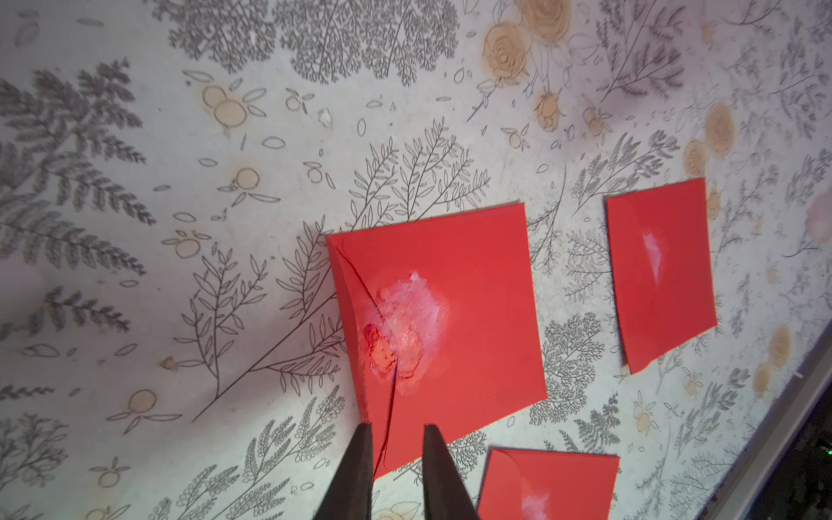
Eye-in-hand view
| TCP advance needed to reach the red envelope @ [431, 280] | 57 mm |
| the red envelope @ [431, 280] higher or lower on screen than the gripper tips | higher |
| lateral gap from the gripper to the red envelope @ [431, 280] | right by 12 mm |
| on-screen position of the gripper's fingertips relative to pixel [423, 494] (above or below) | above |
